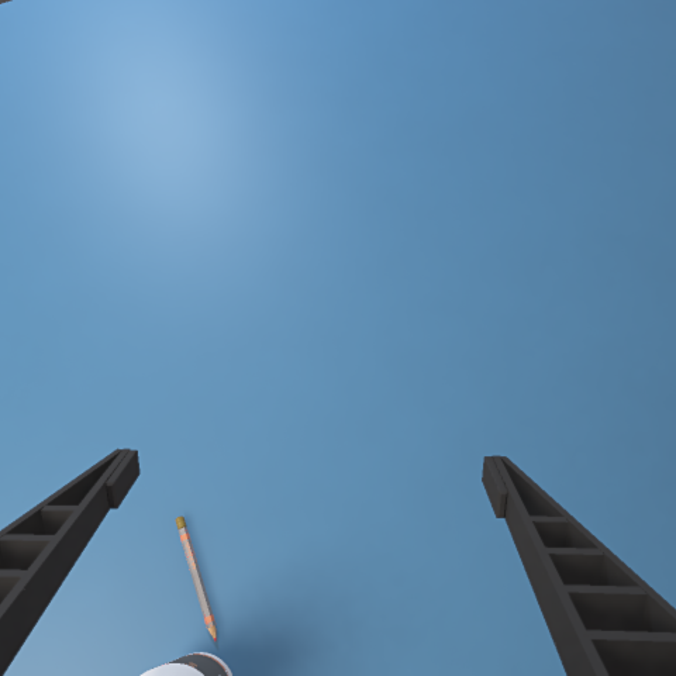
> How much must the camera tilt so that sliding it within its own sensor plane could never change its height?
25 deg
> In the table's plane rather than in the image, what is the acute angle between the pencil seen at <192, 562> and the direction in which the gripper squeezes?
66 deg
